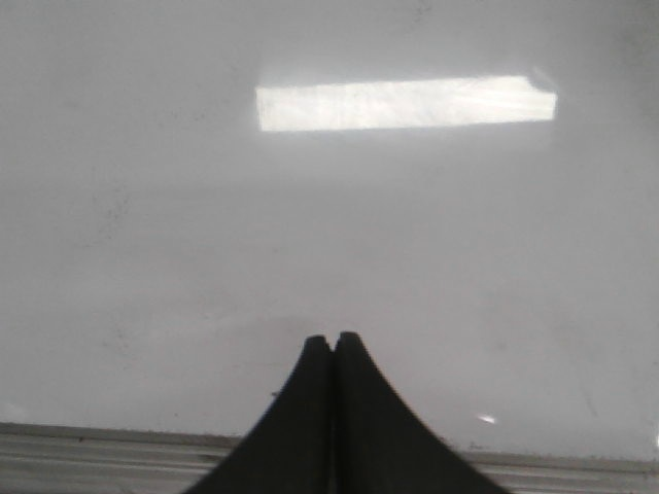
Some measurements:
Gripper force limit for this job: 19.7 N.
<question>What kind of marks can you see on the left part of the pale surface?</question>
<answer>Faint dark specks and smudges</answer>
<question>What's the depth of the board seen at column 412, row 237 in this frame? Answer in centimetres. Roughly is fine. Format: JSON</question>
<answer>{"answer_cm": 17}</answer>
<question>How far would I have to move to get from the board seen at column 412, row 237 to pixel column 223, row 402 in a straight line? Answer in centimetres. Roughly is fine. Format: JSON</question>
<answer>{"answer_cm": 8}</answer>
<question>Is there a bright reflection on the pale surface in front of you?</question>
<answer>Yes, a bright reflection shows on the pale surface.</answer>
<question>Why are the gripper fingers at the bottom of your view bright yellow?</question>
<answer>They aren't yellow; the gripper fingers at the bottom are black.</answer>
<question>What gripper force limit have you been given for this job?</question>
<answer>The gripper force limit for this job is 19.7 N.</answer>
